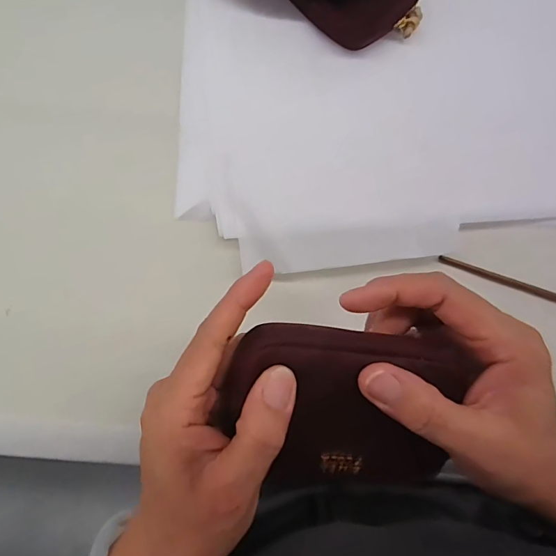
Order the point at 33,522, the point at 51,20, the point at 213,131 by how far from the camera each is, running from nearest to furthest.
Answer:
the point at 213,131 → the point at 51,20 → the point at 33,522

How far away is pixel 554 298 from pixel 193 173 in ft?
1.00

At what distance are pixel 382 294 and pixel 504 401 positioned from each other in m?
0.07

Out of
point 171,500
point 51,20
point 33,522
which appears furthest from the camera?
point 33,522

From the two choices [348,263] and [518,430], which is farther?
[348,263]

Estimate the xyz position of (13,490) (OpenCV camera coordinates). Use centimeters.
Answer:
(-68.4, 54.1, 104.4)

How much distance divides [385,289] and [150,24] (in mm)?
644

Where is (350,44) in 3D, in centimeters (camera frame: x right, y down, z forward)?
(6.1, -19.8, 32.4)

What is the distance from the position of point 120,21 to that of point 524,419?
717 mm

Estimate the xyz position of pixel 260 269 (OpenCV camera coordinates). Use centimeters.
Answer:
(-0.9, -0.5, 20.4)

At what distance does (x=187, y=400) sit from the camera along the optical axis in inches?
7.36

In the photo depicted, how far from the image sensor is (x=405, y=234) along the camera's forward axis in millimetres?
332

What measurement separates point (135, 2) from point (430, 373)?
699mm

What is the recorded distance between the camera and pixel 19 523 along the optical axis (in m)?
1.03

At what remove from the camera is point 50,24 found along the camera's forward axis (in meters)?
0.53

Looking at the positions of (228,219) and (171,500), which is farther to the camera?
(228,219)

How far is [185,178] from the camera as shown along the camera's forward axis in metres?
0.32

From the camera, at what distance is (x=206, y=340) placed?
0.635 ft

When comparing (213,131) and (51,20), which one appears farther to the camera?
(51,20)

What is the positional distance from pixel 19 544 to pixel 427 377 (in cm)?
124.7

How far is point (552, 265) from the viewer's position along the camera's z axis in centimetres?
47.0

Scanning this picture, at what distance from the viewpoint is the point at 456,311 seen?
20.1cm

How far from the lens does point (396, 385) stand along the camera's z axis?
19.1cm
